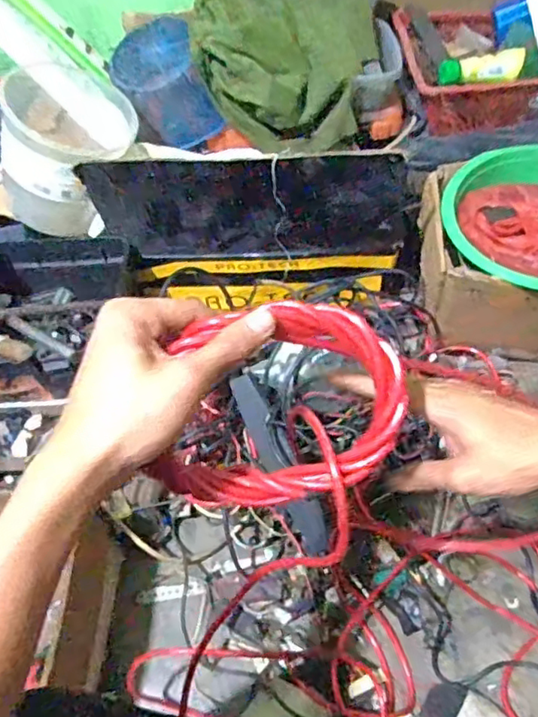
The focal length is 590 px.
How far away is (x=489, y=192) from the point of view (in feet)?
2.876

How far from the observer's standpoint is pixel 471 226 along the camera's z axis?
0.793m

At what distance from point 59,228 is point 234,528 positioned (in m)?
0.505

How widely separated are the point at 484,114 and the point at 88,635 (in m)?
0.883

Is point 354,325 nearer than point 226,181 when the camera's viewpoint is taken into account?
Yes

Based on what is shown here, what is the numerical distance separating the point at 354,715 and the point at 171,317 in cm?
53.6

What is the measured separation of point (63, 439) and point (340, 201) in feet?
2.036

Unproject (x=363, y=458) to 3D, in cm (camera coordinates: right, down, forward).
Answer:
(5.7, 6.1, 35.4)

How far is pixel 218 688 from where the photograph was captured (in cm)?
68.9

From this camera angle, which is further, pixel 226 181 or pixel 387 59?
pixel 387 59

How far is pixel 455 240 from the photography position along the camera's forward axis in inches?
31.11

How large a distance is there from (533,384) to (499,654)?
38.3 centimetres

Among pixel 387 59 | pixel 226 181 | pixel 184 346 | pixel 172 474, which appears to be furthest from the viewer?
pixel 387 59

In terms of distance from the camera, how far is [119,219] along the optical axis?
80.8 centimetres

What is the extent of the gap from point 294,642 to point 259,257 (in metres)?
0.517

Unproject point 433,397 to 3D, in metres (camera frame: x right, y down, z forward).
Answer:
(0.108, 0.025, 0.384)

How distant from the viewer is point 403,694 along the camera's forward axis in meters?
0.673

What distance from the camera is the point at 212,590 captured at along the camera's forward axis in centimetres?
74.8

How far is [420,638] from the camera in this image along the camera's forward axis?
27.65 inches

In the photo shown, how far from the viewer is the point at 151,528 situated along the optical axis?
2.542 ft

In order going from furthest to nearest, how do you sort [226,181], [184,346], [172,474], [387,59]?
1. [387,59]
2. [226,181]
3. [172,474]
4. [184,346]

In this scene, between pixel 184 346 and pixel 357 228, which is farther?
pixel 357 228

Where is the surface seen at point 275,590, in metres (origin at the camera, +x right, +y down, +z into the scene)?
(0.008, 0.293, 0.739)
